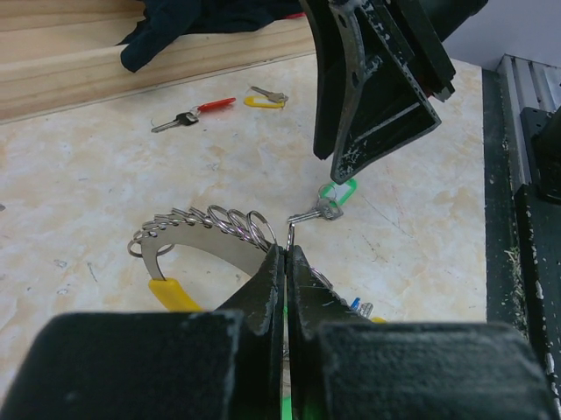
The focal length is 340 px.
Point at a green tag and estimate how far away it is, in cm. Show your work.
Pixel: (339, 192)
Opposite edges: (331, 183), (348, 198)
Span in the image = sqrt((348 - 331)^2 + (198 - 183)^2) = 23 px
Real span: about 2.3 cm
Distance = focal length * real span / span in the image = 340 * 2.3 / 23 = 34.0 cm
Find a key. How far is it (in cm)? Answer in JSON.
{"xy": [186, 118], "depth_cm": 38.5}
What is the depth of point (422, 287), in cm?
27.2
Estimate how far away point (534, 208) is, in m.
0.348
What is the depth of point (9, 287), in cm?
23.5
